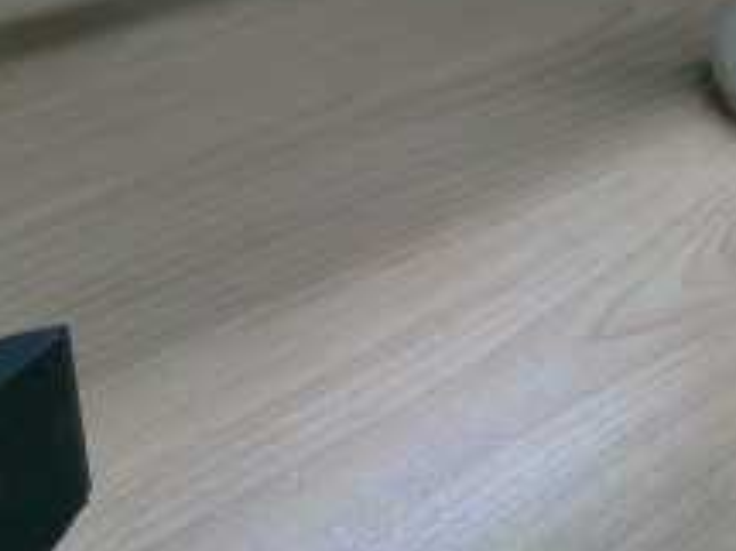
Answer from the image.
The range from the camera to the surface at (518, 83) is 0.35 m.
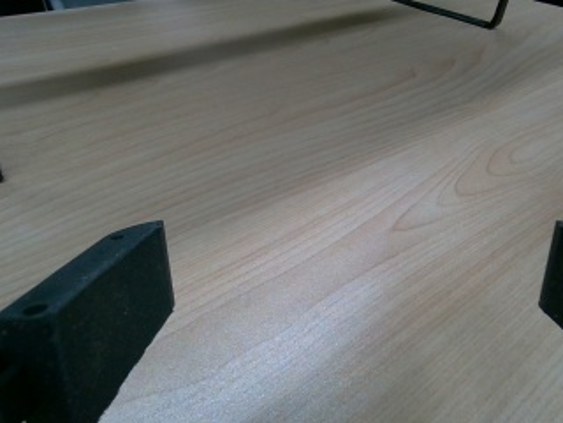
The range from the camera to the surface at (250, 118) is 0.34 m.
